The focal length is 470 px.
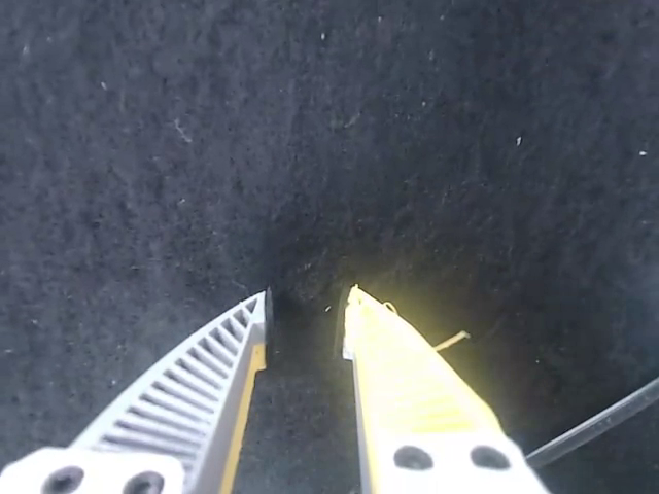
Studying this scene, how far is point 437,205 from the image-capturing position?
0.119m

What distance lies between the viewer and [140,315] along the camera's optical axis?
0.399 ft

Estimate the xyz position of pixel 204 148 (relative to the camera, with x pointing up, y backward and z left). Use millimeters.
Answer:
(22, -114, 28)

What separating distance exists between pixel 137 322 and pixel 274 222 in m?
0.044

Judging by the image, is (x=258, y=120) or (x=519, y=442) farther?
(x=519, y=442)

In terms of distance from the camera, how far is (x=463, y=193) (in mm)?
119

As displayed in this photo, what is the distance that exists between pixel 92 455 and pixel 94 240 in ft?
0.202

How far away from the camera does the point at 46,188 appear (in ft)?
0.375

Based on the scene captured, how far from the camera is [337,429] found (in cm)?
13.1

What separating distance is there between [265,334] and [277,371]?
21 millimetres

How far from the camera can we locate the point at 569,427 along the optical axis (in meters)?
0.134

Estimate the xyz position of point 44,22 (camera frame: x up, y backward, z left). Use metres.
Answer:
(0.050, -0.107, 0.062)

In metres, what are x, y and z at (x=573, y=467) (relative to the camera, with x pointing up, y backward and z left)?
(-0.066, -0.136, -0.074)

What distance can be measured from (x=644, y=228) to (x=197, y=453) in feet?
0.398

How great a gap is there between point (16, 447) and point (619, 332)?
16.8 cm

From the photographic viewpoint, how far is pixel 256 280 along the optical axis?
4.77 inches

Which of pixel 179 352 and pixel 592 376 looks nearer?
pixel 179 352

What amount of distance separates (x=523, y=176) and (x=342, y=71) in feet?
0.173

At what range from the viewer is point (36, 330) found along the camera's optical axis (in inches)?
4.78

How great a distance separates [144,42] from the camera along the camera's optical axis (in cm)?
10.9

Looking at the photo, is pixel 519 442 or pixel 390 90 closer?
pixel 390 90
